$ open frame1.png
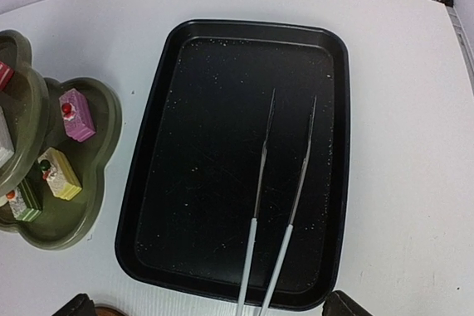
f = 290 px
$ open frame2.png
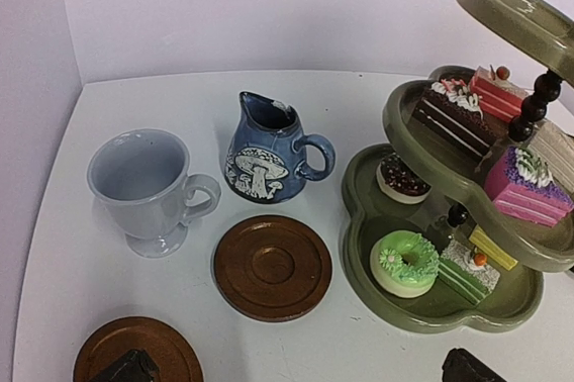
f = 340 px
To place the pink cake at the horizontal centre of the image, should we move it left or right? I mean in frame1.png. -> right
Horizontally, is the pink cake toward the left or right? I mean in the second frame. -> right
